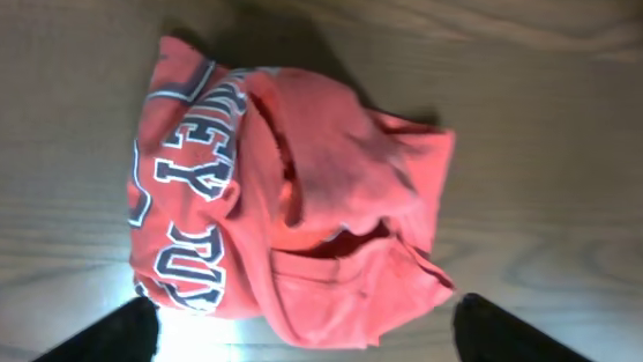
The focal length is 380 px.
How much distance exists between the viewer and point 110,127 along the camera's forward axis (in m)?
0.245

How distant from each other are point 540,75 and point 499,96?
5.0cm

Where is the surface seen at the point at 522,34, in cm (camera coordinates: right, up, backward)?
(17.8, 13.0, -33.7)

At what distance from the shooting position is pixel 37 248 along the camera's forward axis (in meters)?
0.240

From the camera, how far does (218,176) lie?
191 millimetres

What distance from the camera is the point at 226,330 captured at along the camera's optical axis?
28.7 centimetres

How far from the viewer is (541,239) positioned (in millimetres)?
374

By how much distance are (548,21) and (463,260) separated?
23.0 centimetres

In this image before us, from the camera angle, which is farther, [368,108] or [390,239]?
[368,108]

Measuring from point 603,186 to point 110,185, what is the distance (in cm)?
45.5

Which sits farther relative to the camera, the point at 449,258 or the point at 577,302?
the point at 577,302

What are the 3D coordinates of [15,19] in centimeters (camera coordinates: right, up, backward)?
(-18.8, 9.9, -22.1)

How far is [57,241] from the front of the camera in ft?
0.797

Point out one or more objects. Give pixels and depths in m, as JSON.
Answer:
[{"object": "T-shirt", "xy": [305, 193], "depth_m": 0.204}]

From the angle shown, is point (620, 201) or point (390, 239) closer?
point (390, 239)

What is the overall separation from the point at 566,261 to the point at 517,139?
0.473 feet

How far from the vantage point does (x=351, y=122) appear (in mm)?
230

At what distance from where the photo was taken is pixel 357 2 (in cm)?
28.7
